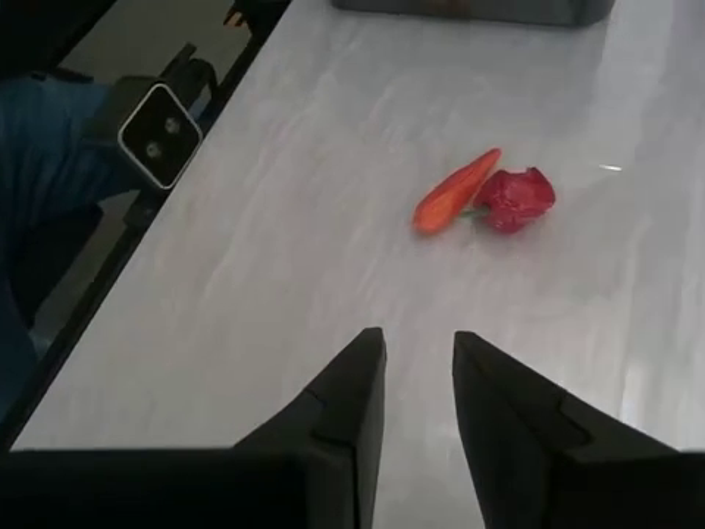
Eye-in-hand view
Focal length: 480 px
**Question:** Could you estimate how far the spot at pixel (442,356) is from the camera in cm? No need to be exact.
**Answer:** Relative to the camera, the spot at pixel (442,356) sits at a depth of 20 cm.

**Question:** What's the camera's distance to the spot at pixel (372,25) in cm? No need to be exact.
**Answer:** The spot at pixel (372,25) sits 30 cm from the camera.

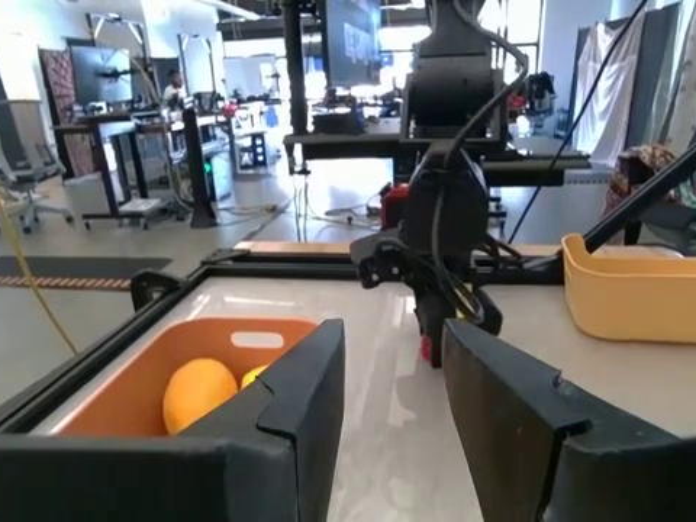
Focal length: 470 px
**Question:** Could you estimate how far the spot at pixel (77,248) is from the camera in cm? No need to be exact.
**Answer:** Relative to the camera, the spot at pixel (77,248) sits at a depth of 396 cm.

**Question:** What's the camera's distance to the spot at pixel (260,138) in cm? No need to be exact.
**Answer:** The spot at pixel (260,138) sits 532 cm from the camera.

